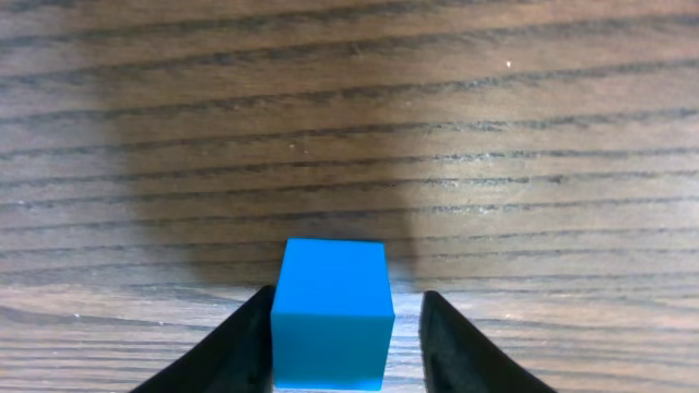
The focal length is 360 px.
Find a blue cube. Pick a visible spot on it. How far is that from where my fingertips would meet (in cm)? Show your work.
Where the fingertips would meet: pixel (348, 310), depth ≈ 9.9 cm
Blue cube: pixel (333, 317), depth ≈ 7.4 cm
Forward = object depth - fingertip depth = 7.4 - 9.9 = -2.5 cm
Right of the fingertips ≈ -0.3 cm
Down from the fingertips ≈ -0.6 cm
Straight-line distance = √(forward² + right² + down²) = √((-2.5)² + (-0.3)² + (-0.6)²) = 2.6 cm
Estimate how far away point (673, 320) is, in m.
0.12
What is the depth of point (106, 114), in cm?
8.1
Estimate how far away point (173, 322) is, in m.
0.11
